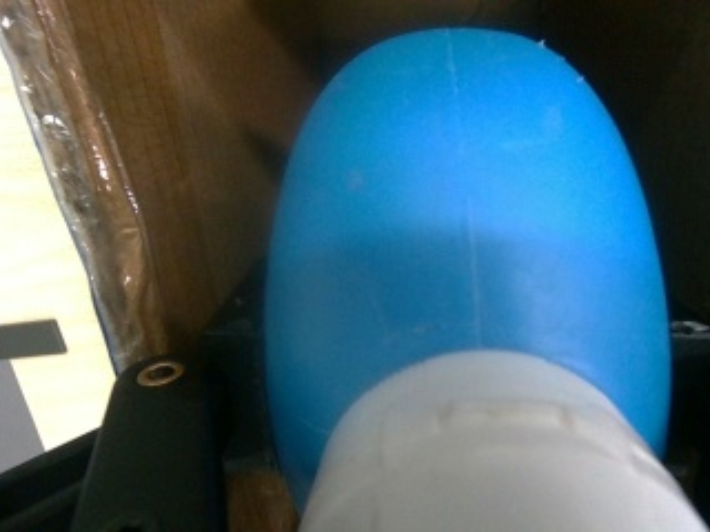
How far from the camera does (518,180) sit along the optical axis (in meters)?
0.069

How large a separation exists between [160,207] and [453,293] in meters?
0.041

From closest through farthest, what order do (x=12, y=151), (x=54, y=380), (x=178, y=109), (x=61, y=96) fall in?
1. (x=61, y=96)
2. (x=178, y=109)
3. (x=12, y=151)
4. (x=54, y=380)

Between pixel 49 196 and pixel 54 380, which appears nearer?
pixel 49 196

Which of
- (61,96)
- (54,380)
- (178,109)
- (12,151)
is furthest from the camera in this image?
(54,380)

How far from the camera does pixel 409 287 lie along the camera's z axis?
70 mm

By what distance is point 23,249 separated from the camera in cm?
27.9

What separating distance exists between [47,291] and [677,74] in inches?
12.29

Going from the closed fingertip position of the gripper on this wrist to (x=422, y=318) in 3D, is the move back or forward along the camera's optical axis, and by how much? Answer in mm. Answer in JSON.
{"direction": "back", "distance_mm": 43}

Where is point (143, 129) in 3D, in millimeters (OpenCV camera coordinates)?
(-30, -20, 72)

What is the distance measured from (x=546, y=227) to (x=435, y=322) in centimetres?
2.1

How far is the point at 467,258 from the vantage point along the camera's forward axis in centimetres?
6.8

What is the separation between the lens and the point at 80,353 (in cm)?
29.6

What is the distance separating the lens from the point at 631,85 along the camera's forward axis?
0.105 m

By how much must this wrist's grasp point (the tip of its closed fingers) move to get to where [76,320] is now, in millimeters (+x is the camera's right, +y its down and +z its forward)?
(-178, 24, 177)

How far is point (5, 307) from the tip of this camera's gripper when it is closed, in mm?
285

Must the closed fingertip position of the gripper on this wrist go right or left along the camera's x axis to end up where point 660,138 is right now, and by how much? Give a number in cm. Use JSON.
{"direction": "right", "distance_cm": 4.6}

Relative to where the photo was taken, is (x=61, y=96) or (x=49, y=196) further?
(x=49, y=196)

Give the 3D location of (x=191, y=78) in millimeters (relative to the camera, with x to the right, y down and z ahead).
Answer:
(-29, -33, 87)

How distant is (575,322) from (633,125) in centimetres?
5.4

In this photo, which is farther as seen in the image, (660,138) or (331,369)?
(660,138)

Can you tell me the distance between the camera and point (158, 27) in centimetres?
7.7

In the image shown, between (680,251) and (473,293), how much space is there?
0.041 m

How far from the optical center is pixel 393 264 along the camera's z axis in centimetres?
7.0

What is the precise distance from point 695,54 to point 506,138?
0.046 m

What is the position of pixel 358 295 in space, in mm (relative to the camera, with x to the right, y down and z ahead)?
(1, 4, 72)

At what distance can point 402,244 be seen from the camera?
0.070 metres
